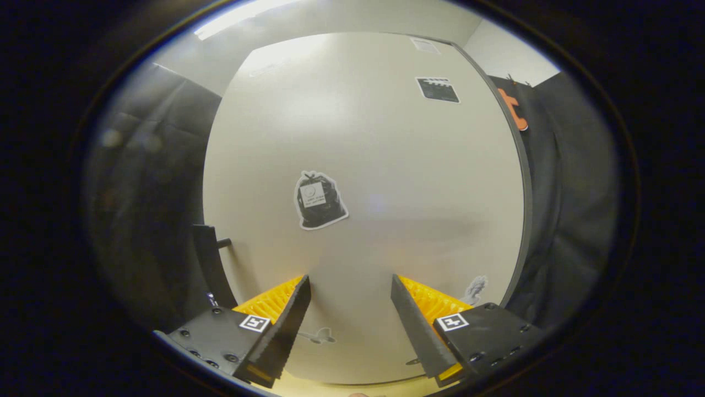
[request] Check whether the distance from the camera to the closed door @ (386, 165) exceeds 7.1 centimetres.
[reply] yep
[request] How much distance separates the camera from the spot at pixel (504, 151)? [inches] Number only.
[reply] 5.5
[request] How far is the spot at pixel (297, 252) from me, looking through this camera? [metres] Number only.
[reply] 0.143
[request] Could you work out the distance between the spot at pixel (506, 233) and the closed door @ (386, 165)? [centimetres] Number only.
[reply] 14.8
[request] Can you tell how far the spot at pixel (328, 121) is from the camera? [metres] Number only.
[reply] 0.150
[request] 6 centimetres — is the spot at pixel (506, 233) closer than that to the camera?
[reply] nope
